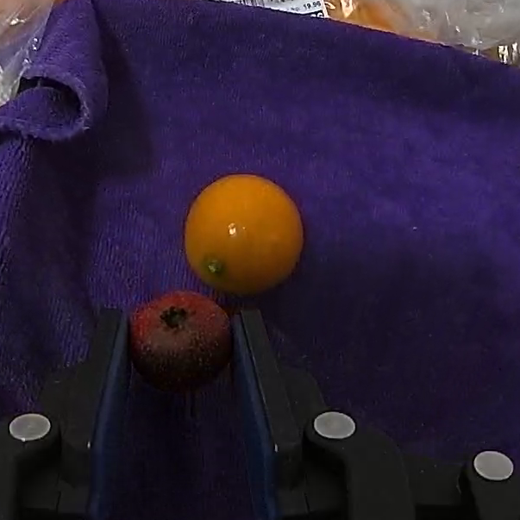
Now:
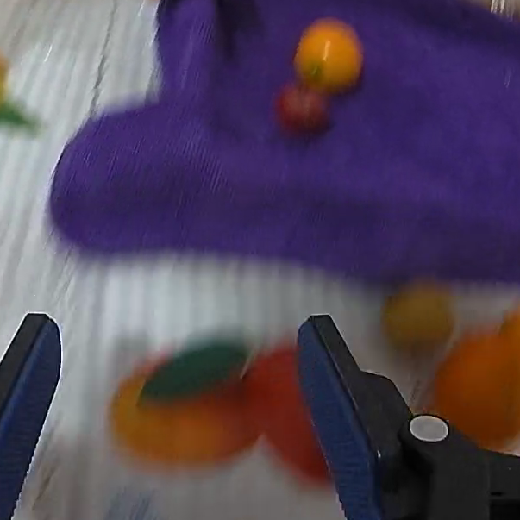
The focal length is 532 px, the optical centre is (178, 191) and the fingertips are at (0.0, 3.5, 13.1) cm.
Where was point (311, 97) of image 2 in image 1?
[196, 323]
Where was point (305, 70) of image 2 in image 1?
[202, 261]
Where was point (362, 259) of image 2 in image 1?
out of view
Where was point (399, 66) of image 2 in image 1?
[372, 185]
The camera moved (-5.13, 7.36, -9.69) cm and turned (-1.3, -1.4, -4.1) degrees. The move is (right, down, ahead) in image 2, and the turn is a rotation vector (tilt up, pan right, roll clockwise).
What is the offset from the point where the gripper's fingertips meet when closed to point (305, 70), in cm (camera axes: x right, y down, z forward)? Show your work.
In image 1: (202, 261)
Lens distortion: small
With the camera's turn undone = (202, 261) rotated by (1.3, 1.4, 4.1) degrees = (210, 251)
Disparity in y = 251 - 70 = 181 px
Pixels from centre = 251 - 191 = 60 px
Depth = (focal length × move down - pixels from centre × move ahead) / disparity = (532 × 7.36 - 60 × (-9.69)) / 181 = (3915.52 - (-581.4)) / 181 = 4496.92 / 181 = 24.8 cm
Right of the camera ≈ 6.2 cm
Down from the camera ≈ -5.9 cm
Offset = (right, down, depth) - fingertips = (6.2, -5.9, 24.8) - (0.0, 3.5, 13.1) = (6.2, -9.4, 11.7) cm
If I closed now, would that point be between the fingertips? no
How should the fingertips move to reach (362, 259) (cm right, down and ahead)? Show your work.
In image 1: out of view, so can't triangulate
Estimated depth ≈ 17.6 cm
Right of the camera ≈ 6.4 cm
Down from the camera ≈ 2.4 cm
Offset = (right, down, depth) - fingertips = (6.4, 2.4, 17.6) - (0.0, 3.5, 13.1) = (6.4, -1.1, 4.5) cm
If I closed now, would that point be between the fingertips? no
